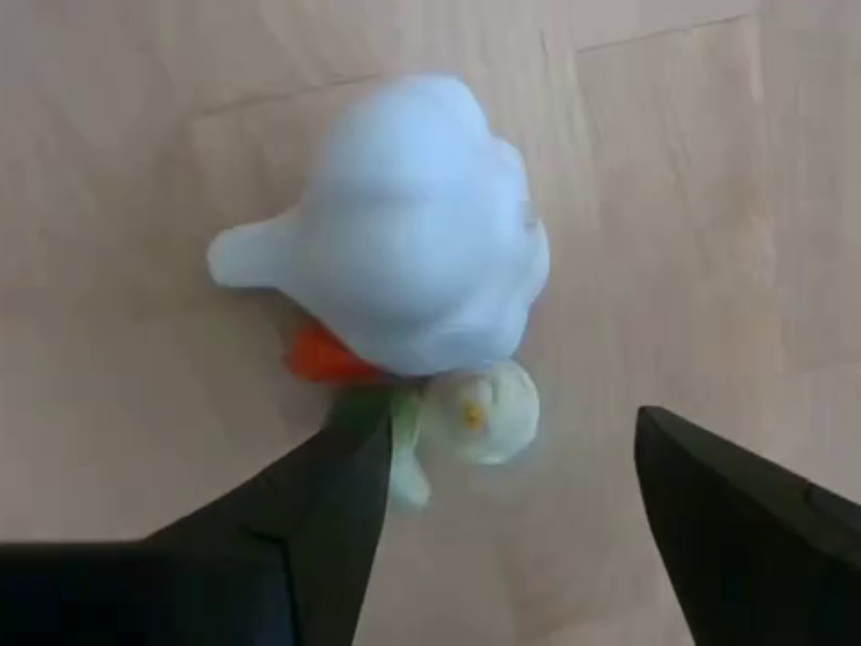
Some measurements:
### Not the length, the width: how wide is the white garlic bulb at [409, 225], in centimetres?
5.1 centimetres

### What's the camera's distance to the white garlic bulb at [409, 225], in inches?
3.7 inches

